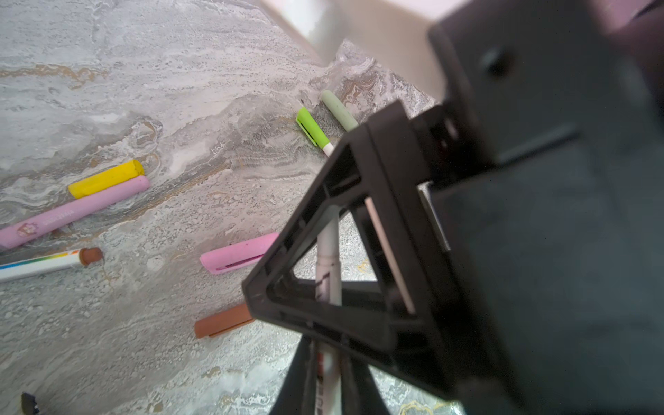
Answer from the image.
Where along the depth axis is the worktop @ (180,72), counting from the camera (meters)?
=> Approximately 0.211 m
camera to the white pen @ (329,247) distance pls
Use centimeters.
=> Approximately 8.7 cm
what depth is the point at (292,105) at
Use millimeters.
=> Approximately 238 mm
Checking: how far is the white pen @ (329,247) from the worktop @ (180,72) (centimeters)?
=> Approximately 22.3 cm
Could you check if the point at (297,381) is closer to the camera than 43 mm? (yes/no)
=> No
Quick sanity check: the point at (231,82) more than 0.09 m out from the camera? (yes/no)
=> Yes
